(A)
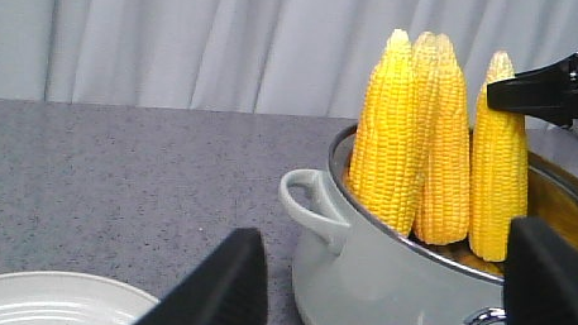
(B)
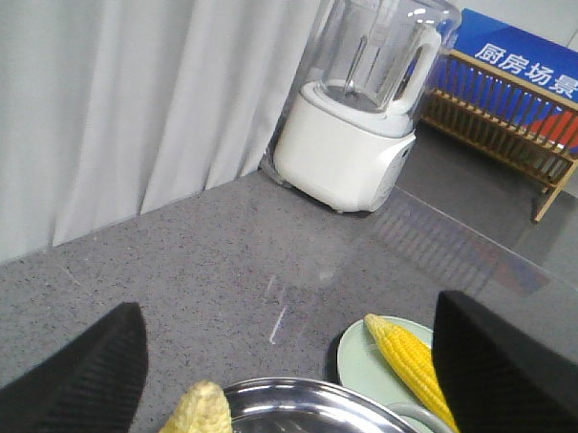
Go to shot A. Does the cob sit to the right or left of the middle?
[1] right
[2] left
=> [1] right
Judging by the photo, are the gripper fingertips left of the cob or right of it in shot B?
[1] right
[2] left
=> [1] right
